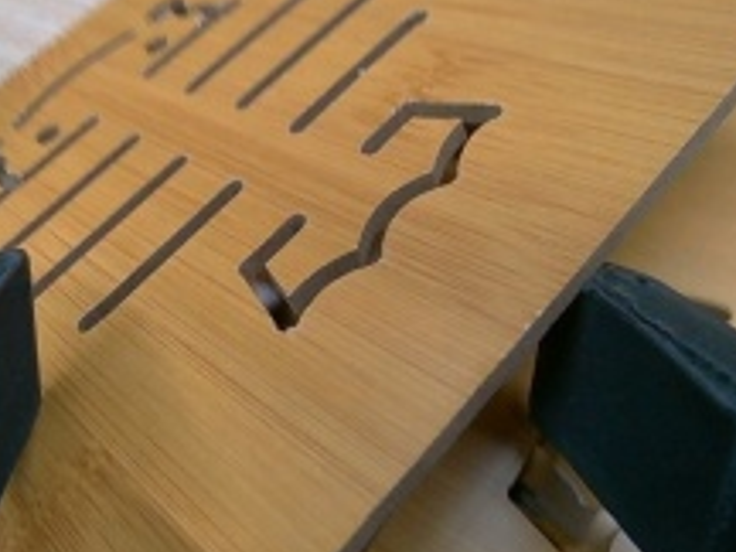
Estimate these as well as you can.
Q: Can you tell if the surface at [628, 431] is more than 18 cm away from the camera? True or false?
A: false
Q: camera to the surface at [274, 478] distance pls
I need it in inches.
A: 3.1 in
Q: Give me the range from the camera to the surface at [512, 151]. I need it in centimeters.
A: 10.1 cm
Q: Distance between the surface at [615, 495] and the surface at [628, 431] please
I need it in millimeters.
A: 7 mm
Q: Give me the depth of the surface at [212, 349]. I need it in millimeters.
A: 92 mm
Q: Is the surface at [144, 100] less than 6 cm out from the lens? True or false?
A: false
